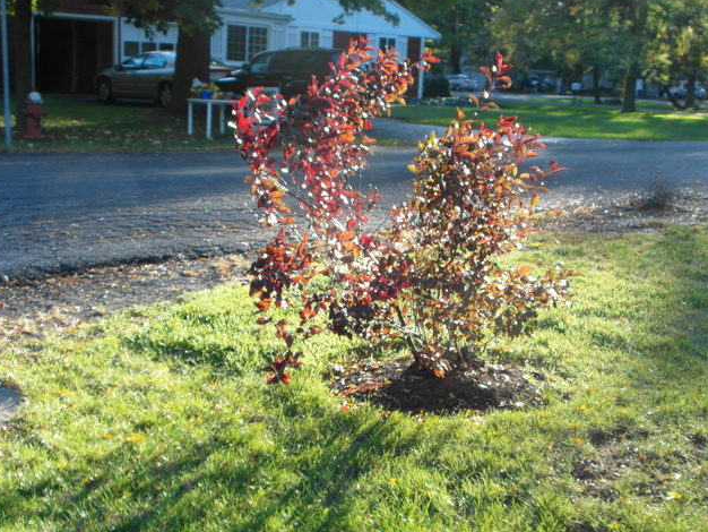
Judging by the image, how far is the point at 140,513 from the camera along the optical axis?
10.8 feet

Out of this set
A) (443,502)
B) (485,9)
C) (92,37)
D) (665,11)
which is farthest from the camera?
(485,9)

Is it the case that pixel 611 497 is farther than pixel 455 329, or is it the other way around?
pixel 455 329

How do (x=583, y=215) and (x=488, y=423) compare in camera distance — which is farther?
(x=583, y=215)

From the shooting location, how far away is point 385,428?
4040mm

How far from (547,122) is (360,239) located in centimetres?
2345

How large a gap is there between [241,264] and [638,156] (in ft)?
40.0

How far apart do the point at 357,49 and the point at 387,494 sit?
2.22 m

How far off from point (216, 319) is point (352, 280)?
1606mm

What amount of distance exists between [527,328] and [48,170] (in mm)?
8801

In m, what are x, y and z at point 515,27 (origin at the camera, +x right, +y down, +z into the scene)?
(7.24, -10.69, 38.05)

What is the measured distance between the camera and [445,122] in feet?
75.0

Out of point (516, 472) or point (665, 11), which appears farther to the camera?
point (665, 11)

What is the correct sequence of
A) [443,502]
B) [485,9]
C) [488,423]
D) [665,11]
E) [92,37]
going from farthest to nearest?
[485,9] → [665,11] → [92,37] → [488,423] → [443,502]

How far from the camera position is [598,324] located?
5.58 metres

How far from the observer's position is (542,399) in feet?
14.5

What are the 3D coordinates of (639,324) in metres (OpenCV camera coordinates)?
(1.89, 0.39, 5.61)

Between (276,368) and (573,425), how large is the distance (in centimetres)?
145

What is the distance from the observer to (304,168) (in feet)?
13.6

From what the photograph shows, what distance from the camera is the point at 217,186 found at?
428 inches

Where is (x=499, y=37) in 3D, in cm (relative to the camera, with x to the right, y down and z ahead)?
(680, -1066, 3966)

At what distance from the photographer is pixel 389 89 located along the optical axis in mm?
4495

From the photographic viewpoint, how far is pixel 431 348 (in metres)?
4.43
